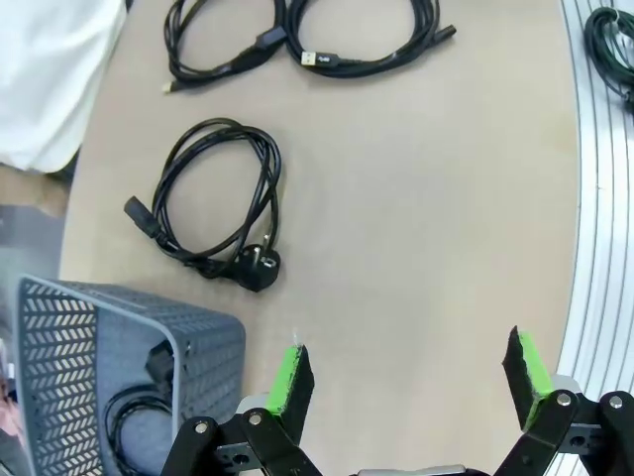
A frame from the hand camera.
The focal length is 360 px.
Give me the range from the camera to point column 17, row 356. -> Its depth is about 0.260 m.
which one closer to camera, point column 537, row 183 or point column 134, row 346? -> Point column 537, row 183 is nearer the lens.
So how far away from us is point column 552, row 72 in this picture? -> About 0.289 m.
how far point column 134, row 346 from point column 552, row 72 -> Just about 0.547 m.
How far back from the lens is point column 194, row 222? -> About 0.359 m from the camera.
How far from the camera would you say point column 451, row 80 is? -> Estimated at 0.313 m.
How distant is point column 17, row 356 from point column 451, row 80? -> About 0.521 m apart.
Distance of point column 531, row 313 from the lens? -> About 0.276 m.
